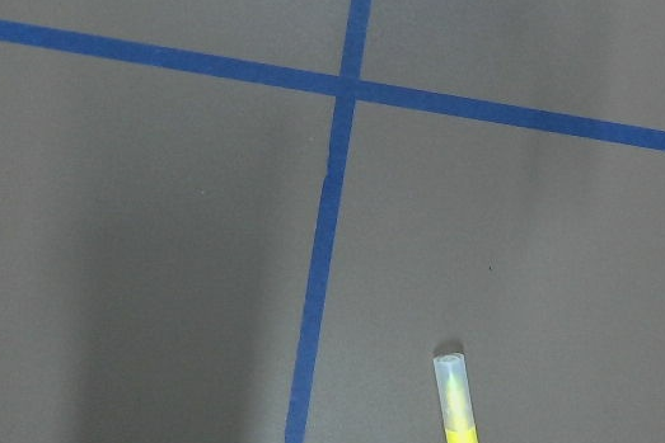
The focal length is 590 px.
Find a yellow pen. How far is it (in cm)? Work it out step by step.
Position in the image: (450, 367)
Opposite edges: (446, 441), (476, 437)
Size in pixels = √((476 − 446)² + (441 − 437)²) = 30 px
Real size ≈ 1.6 cm
Distance = focal length × real size ÷ size in pixels = 590 × 1.6 ÷ 30 = 31.5 cm
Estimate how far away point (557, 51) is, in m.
0.298
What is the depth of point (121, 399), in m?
0.293
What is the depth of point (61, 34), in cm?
28.5
